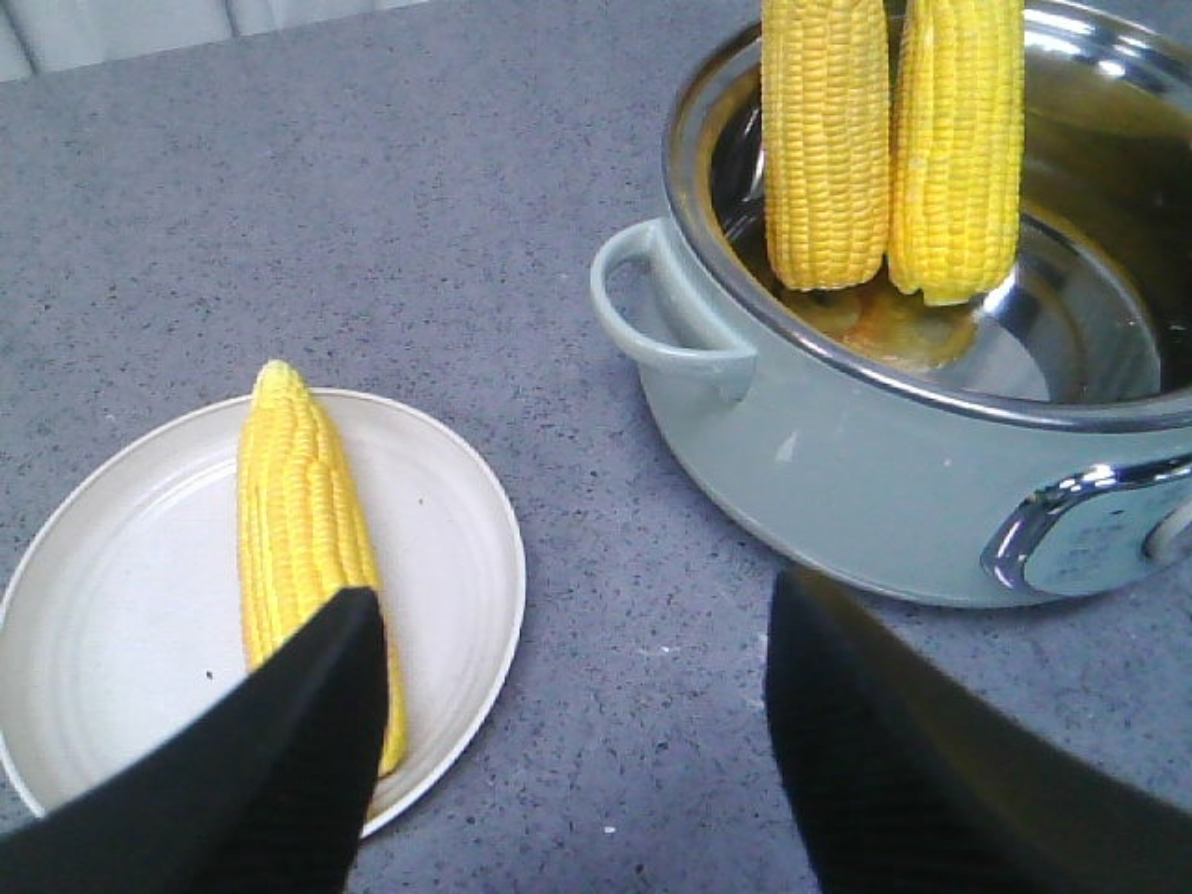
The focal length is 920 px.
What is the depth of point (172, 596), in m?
0.38
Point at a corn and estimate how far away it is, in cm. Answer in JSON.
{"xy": [304, 535], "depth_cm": 33.8}
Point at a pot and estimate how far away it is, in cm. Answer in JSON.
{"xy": [988, 457], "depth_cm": 28.0}
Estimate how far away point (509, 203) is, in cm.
53.0
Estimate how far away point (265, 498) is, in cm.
34.8
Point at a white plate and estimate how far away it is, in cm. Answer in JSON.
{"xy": [121, 600], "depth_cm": 37.3}
